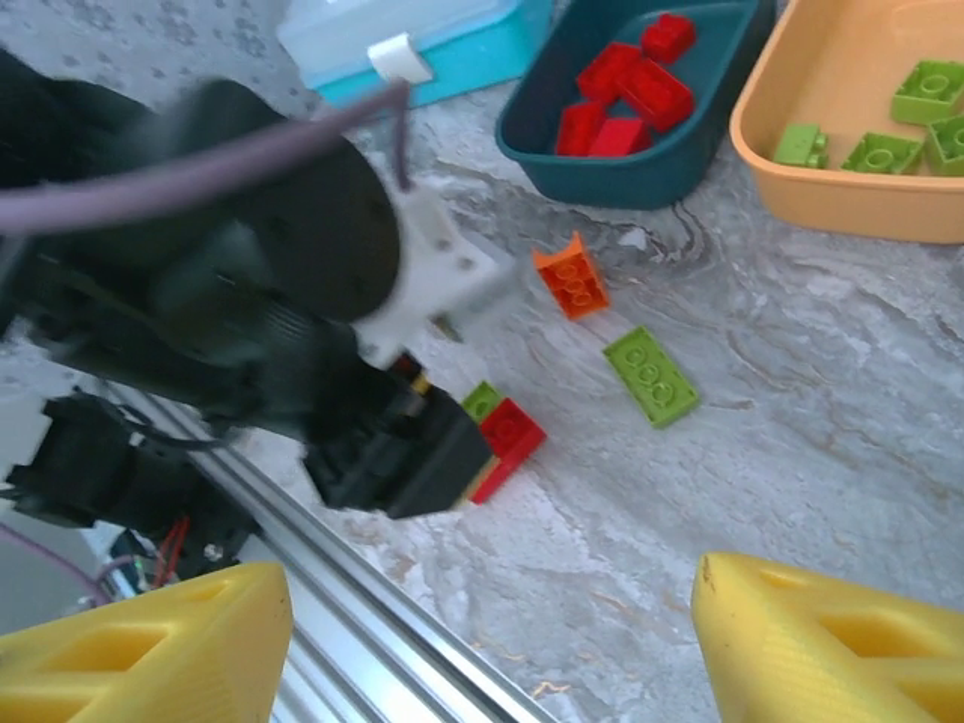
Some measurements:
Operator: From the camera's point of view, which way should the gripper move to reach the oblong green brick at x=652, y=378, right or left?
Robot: Right.
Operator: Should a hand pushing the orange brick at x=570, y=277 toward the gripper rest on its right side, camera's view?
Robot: Yes.
